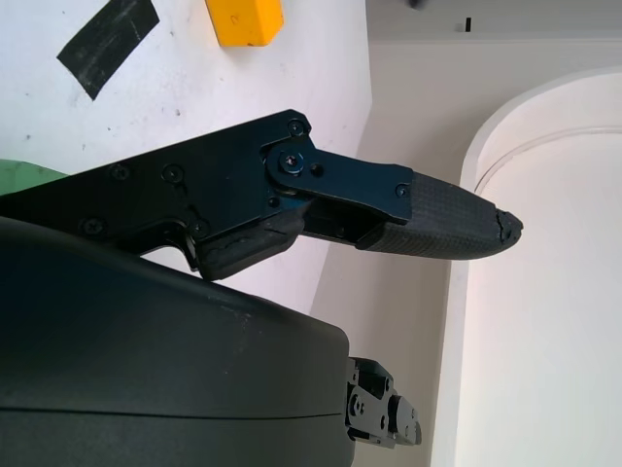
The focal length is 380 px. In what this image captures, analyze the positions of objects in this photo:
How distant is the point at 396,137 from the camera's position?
85.3 cm

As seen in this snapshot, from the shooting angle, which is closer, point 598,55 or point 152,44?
point 152,44

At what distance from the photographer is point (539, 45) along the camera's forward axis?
872mm

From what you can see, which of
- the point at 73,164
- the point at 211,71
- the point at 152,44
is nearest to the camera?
the point at 73,164

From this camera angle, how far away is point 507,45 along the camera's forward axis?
2.955 feet

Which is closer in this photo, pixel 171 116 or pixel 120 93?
pixel 120 93

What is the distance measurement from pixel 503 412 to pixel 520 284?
0.200 meters

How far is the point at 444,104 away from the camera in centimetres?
86.1

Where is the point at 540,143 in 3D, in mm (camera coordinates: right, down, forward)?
(436, -179, 746)

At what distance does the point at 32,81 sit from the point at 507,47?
0.991m

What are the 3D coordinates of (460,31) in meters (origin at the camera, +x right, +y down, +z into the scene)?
(0.361, -0.519, 0.971)

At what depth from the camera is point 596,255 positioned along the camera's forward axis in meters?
0.615

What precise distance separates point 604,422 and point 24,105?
0.690 metres

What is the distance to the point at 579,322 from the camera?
0.570 m

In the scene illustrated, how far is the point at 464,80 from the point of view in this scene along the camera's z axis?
880mm

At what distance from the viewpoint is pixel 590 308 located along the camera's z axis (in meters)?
0.576

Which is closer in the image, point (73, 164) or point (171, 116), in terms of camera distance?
point (73, 164)

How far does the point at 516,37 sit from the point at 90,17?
0.979 m

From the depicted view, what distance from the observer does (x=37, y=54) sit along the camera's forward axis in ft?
0.627

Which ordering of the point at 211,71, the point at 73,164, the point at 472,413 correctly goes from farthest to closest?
the point at 472,413, the point at 211,71, the point at 73,164

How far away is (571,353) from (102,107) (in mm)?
645

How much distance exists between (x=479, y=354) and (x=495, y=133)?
38.4 centimetres

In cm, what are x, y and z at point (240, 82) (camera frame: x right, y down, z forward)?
(-7.8, -15.0, 37.5)
